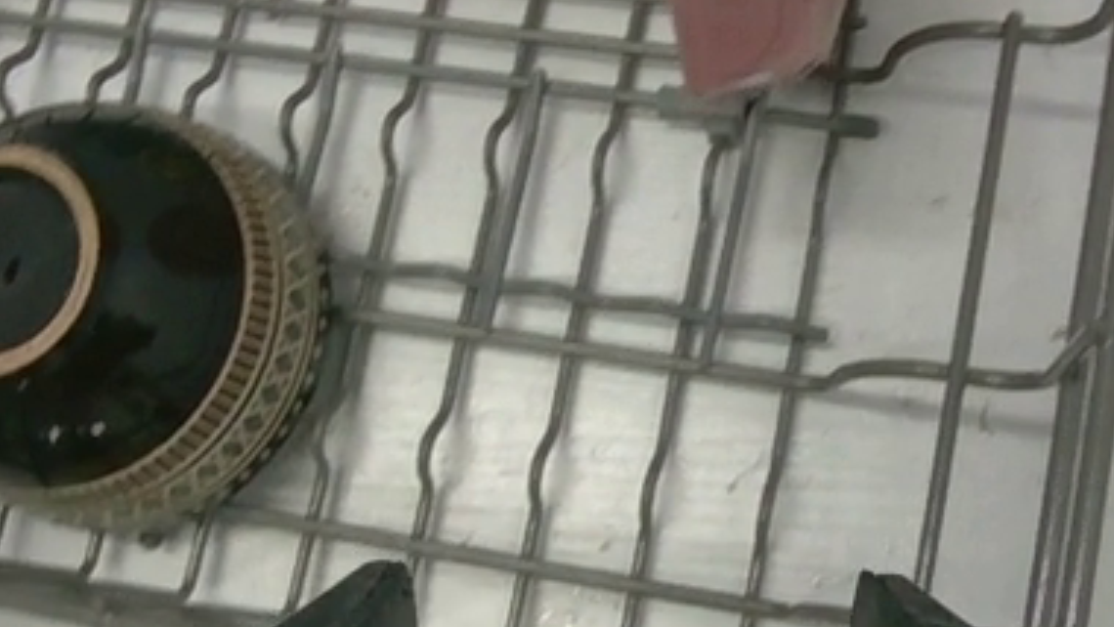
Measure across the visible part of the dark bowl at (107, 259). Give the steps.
Physical span ≈ 10.2 cm
Edges: (105, 106), (105, 528)
Apparent span = 528 - 106 = 422 px
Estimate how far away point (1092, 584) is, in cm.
31.2
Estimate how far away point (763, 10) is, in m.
0.230
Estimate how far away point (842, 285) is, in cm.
33.1
